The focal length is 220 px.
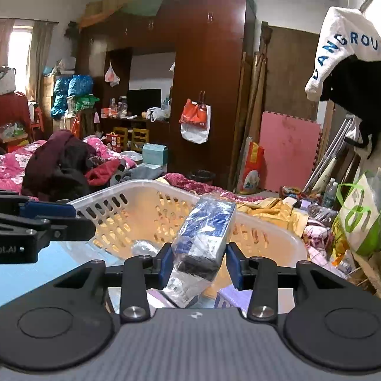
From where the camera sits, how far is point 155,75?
2.82m

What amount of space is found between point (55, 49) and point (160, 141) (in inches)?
103.44

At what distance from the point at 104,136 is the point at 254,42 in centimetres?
225.4

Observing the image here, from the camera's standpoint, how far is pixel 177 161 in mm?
2569

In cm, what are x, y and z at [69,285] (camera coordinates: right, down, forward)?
(-4.8, 3.6, 7.0)

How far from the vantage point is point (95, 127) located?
2.87m

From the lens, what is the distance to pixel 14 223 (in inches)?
4.01

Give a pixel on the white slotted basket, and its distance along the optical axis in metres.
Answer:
[262,232], 0.277 metres

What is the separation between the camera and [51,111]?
8.752ft

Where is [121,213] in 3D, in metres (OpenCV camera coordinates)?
(-0.111, 0.036, 0.341)

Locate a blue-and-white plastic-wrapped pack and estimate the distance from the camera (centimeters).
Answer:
(203, 234), 13.3 centimeters

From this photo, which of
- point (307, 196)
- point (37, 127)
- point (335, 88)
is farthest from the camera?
point (37, 127)

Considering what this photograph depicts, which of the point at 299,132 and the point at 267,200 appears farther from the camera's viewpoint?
the point at 299,132

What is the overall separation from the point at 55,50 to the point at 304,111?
3.93 m

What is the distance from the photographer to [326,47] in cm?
70.0

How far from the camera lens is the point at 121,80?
9.550 ft

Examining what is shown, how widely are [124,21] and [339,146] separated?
296.5 centimetres

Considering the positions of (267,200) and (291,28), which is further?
(291,28)

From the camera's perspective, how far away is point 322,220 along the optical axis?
1.05 m
